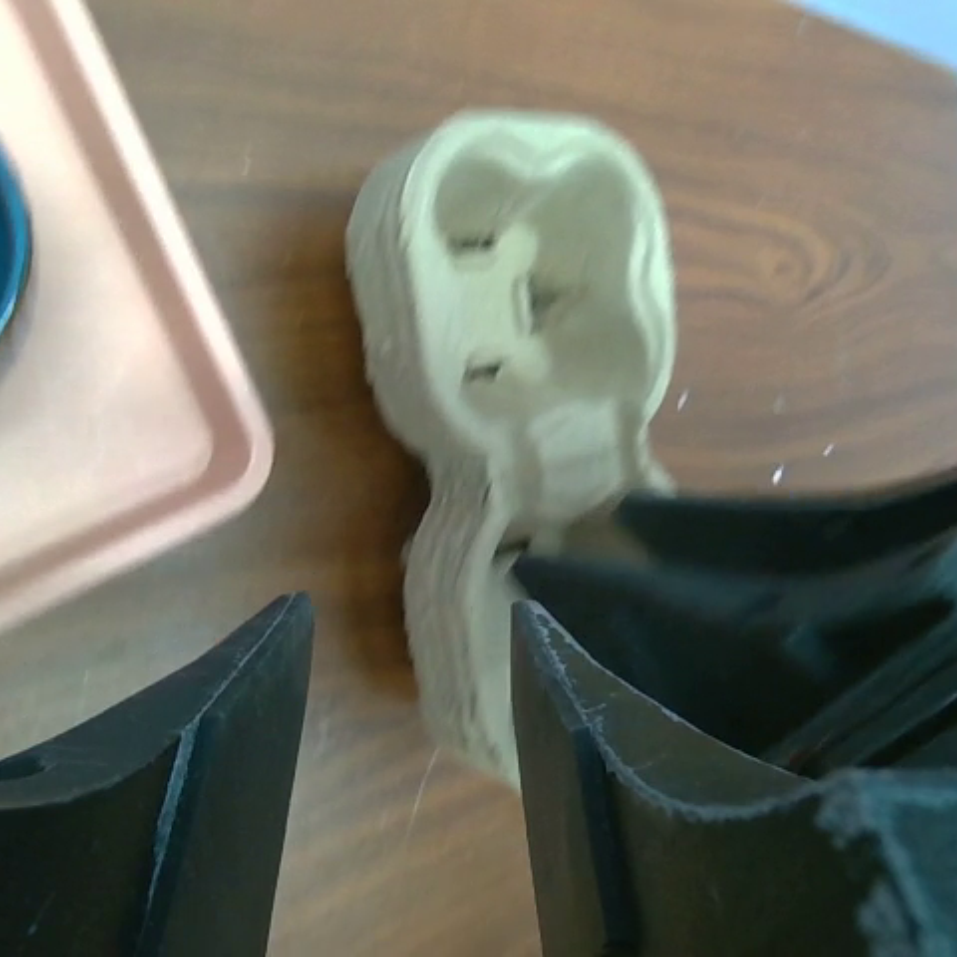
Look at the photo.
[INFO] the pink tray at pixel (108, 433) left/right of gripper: left
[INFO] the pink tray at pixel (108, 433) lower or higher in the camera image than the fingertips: higher
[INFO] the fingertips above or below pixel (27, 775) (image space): above
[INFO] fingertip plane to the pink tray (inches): 3.1
